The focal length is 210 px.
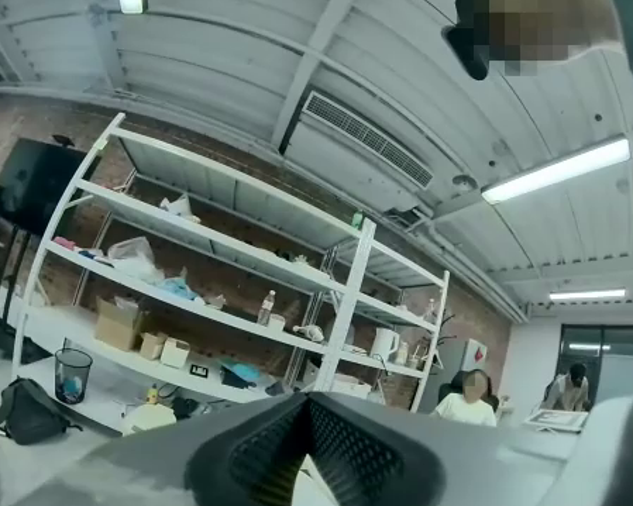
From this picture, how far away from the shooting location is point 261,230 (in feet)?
6.15

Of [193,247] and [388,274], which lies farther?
[388,274]

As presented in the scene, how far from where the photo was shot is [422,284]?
1.98 meters

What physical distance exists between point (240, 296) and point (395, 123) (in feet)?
6.58

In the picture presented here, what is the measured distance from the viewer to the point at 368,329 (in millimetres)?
2157

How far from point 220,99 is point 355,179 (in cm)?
159.4

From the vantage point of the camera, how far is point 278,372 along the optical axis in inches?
65.67

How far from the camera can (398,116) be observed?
1639 mm

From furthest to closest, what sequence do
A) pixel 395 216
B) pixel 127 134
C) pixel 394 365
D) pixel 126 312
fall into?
pixel 395 216 > pixel 394 365 > pixel 127 134 > pixel 126 312

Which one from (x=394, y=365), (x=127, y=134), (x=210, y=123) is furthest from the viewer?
(x=210, y=123)

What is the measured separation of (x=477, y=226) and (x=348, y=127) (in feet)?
6.71

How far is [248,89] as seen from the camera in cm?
171.5

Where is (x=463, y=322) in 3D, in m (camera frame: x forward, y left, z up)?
(2.875, -2.304, -1.005)

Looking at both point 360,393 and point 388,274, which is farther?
point 388,274

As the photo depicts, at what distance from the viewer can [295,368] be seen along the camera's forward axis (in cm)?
166.9

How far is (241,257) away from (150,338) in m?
0.82

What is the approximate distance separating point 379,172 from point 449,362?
7.079 ft

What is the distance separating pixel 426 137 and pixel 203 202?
2022 millimetres

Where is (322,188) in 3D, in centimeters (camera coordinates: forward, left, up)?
(226.2, -6.4, 69.4)

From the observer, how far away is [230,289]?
168.0 centimetres

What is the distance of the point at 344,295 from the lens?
1.40 metres

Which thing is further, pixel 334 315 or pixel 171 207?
pixel 334 315

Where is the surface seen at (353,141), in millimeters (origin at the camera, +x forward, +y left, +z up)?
(1710, -311, 933)
